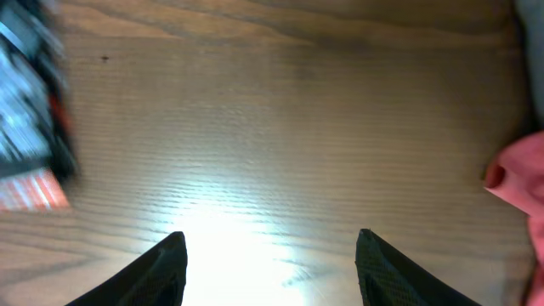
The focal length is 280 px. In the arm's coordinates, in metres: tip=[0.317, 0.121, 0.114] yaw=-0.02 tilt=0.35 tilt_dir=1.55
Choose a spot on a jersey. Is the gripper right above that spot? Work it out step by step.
Jersey: at (25, 127)
Where the gripper would land: (270, 184)
Gap right in the picture ≈ -0.194 m
Gap up in the picture ≈ 0.044 m
Picture right, in the arm's axes = (cos(yaw), sin(yaw)) = (cos(-0.02), sin(-0.02)) = (1.000, -0.020)
Picture up, in the arm's axes = (-sin(yaw), cos(yaw)) = (0.020, 1.000)
Move = gap right × picture right + gap up × picture up = -0.194 × (1.000, -0.020) + 0.044 × (0.020, 1.000) = (-0.193, 0.048) m
New position = tip + move = (0.317, 0.121) + (-0.193, 0.048) = (0.124, 0.169) m
Distance to move = √((-0.193)² + 0.048²) = 0.199 m
Lined up (within 0.02 m)? 0.199 ≥ 0.02, so no
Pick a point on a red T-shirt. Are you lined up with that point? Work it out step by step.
Red T-shirt: at (519, 184)
Where the gripper would land: (270, 184)
Gap right in the picture ≈ 0.192 m
Gap up in the picture ≈ 0.002 m
Picture right, in the arm's axes = (cos(yaw), sin(yaw)) = (cos(-0.02), sin(-0.02)) = (1.000, -0.020)
Picture up, in the arm's axes = (-sin(yaw), cos(yaw)) = (0.020, 1.000)
Move = gap right × picture right + gap up × picture up = 0.192 × (1.000, -0.020) + 0.002 × (0.020, 1.000) = (0.192, -0.002) m
New position = tip + move = (0.317, 0.121) + (0.192, -0.002) = (0.509, 0.119) m
Distance to move = √(0.192² + (-0.002)²) = 0.192 m
Lined up (within 0.02 m)? 0.192 ≥ 0.02, so no
